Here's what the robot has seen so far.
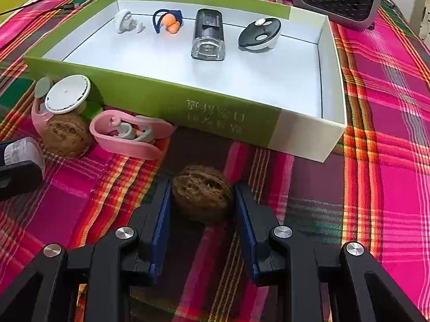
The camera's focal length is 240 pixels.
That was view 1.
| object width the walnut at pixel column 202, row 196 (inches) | 1 |
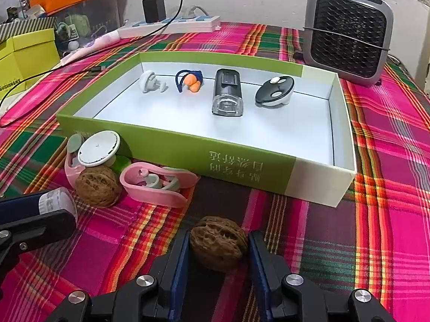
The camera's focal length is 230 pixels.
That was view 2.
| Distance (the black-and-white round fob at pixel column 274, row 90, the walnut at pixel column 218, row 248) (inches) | 6 |
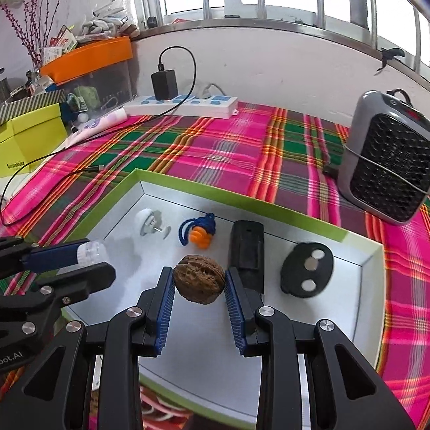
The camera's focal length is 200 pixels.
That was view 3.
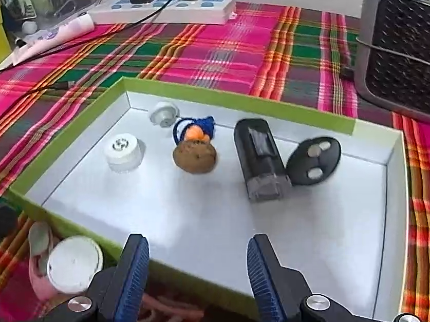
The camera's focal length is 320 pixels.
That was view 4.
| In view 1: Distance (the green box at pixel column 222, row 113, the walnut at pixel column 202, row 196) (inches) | 2 |
